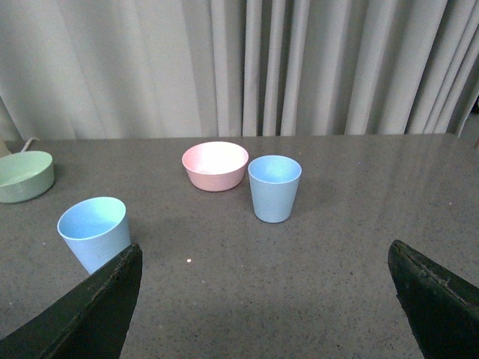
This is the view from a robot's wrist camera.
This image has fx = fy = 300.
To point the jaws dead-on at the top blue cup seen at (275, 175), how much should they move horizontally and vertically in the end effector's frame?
4.6 centimeters to the right, 15.5 centimeters down
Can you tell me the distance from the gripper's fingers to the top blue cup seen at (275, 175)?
~37.3 centimeters
